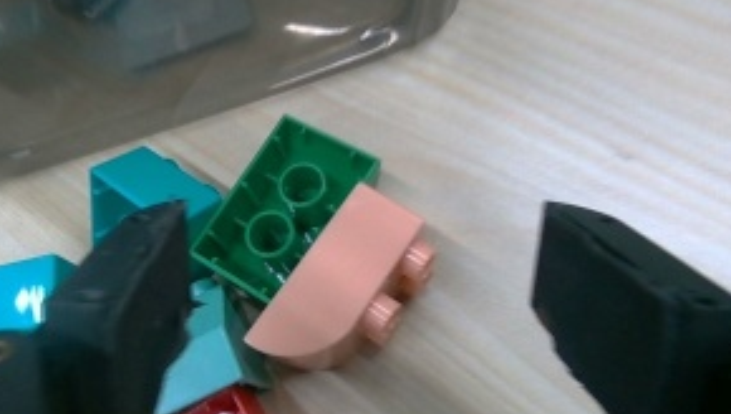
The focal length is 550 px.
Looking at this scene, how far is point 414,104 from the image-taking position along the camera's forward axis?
18.2 centimetres

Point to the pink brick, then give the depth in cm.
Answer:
[336, 281], 12.7 cm

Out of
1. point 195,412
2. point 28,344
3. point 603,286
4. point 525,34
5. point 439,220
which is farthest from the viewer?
point 525,34

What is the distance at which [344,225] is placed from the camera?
133 mm

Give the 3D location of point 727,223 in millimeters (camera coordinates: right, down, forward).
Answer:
(99, 4, 159)

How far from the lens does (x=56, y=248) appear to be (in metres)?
0.172

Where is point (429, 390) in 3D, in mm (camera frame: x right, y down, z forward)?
(17, 48, 148)

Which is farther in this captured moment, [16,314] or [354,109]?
[354,109]

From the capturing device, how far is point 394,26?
170 mm

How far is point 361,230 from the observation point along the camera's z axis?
0.432 ft

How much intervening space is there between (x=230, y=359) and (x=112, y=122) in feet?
0.297

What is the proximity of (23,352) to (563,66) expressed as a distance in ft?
0.564

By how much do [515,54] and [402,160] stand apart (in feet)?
0.176

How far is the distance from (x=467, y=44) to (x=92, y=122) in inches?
4.94

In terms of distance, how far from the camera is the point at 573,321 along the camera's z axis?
3.51 inches

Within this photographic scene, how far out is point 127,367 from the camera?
0.065m

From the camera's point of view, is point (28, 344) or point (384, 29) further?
point (384, 29)

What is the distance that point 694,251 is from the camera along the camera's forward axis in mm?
157
